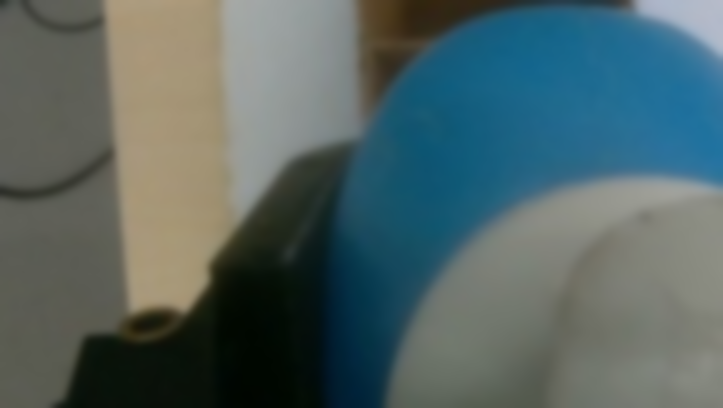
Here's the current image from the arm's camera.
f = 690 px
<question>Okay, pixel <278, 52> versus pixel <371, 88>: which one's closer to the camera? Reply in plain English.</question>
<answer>That's pixel <371, 88>.</answer>
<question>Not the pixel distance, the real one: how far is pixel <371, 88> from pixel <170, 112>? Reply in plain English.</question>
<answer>roughly 25.1 centimeters</answer>
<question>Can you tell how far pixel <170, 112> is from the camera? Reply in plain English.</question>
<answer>Maybe 46.9 centimeters.</answer>
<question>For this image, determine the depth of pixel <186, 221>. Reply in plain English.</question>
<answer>It's 46.9 centimeters away.</answer>
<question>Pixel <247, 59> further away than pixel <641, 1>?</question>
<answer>yes</answer>
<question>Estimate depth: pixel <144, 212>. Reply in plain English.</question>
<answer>Around 47.6 centimeters.</answer>
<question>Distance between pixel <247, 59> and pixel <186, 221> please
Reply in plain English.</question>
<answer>It's about 11.1 centimeters.</answer>
